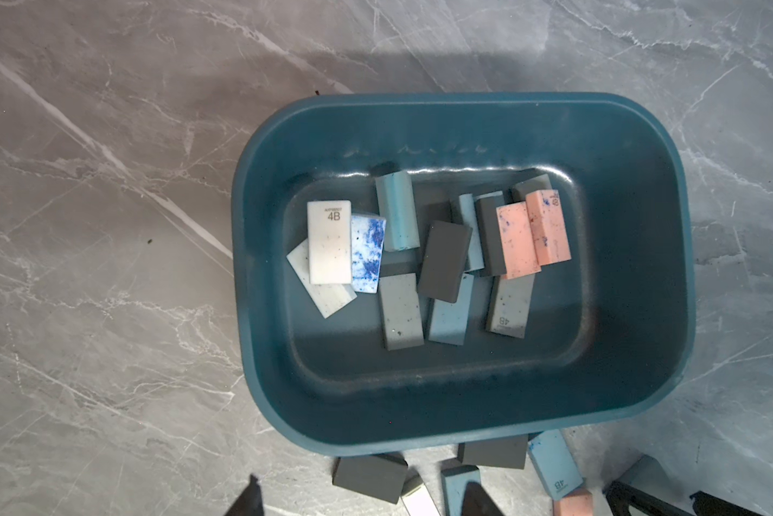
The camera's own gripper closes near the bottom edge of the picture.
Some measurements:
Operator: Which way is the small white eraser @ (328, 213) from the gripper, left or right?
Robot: left
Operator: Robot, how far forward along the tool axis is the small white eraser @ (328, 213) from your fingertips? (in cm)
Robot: 14.0 cm
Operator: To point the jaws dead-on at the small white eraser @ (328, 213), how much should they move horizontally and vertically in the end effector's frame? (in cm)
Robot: 2.1 cm to the left / 3.5 cm up
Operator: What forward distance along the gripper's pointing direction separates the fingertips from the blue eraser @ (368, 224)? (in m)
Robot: 0.148 m
